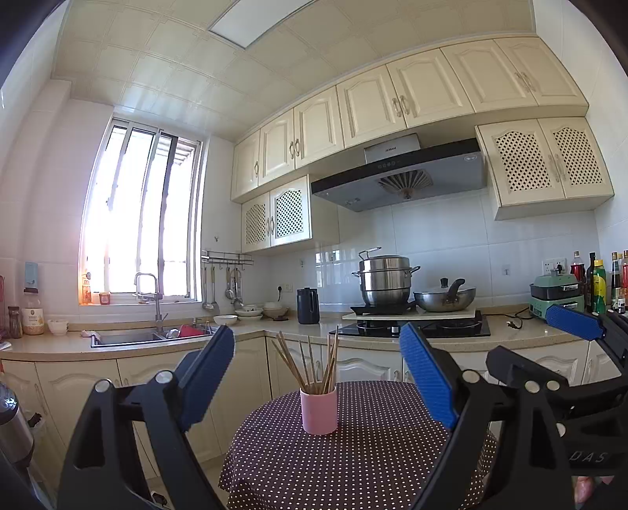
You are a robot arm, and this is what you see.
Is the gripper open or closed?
Open.

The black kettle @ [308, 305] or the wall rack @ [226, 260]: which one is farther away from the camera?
wall rack

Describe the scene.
A kitchen with cream cabinets, white tiled walls and a bright window above the sink. Cookware sits on and around a stove beneath a range hood. In front, a table with a dark polka-dot cover holds a pink cup of thin sticks, between the gripper's blue-padded fingers.

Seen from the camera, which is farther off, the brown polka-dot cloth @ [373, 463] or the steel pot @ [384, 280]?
steel pot

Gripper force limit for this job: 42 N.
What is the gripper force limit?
42 N.

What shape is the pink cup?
It is roughly cylindrical.

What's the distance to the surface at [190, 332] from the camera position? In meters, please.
1.17

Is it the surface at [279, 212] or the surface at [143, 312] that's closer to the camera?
surface at [143, 312]

